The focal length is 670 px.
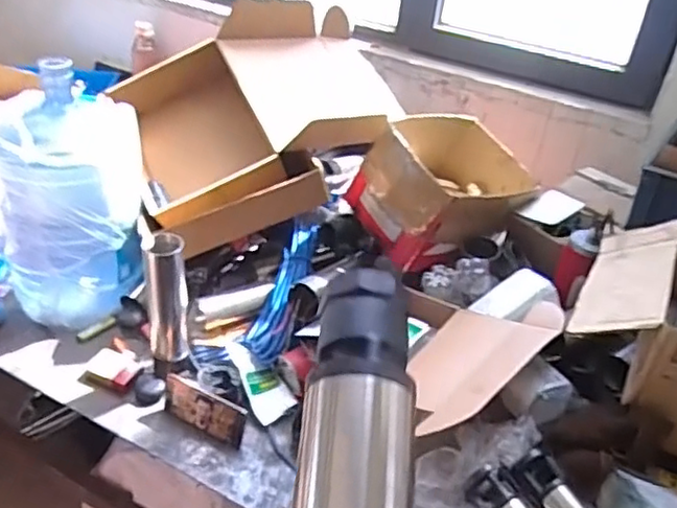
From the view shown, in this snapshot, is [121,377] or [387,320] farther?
[121,377]

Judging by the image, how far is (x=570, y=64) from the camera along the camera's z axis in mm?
1677

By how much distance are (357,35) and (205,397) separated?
45.84 inches

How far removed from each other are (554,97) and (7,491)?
69.39 inches

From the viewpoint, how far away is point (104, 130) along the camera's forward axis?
124.7cm

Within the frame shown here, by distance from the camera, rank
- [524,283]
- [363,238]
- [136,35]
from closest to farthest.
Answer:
[524,283] < [363,238] < [136,35]

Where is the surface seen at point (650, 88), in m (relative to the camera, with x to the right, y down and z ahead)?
(0.732, -0.389, 1.564)

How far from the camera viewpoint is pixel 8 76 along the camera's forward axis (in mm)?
2030

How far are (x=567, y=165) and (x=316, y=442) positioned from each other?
1.505m

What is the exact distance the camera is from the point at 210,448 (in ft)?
3.707

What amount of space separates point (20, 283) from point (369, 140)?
2.572 ft

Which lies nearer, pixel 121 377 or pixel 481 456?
pixel 481 456

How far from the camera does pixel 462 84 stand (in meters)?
1.736

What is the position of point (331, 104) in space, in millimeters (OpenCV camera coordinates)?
(-15, -341, 1518)

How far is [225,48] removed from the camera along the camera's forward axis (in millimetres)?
1543

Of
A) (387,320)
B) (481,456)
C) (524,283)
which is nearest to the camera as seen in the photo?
(387,320)

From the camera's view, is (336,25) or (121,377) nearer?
(121,377)

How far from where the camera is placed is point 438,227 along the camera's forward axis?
128.4 cm

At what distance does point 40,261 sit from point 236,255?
1.307 feet

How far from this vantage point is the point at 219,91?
1.629 m

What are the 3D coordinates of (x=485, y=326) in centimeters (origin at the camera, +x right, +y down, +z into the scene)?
(25.3, 12.5, 114.6)

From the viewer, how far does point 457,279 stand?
4.023 ft

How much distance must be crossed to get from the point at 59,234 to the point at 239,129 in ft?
1.919
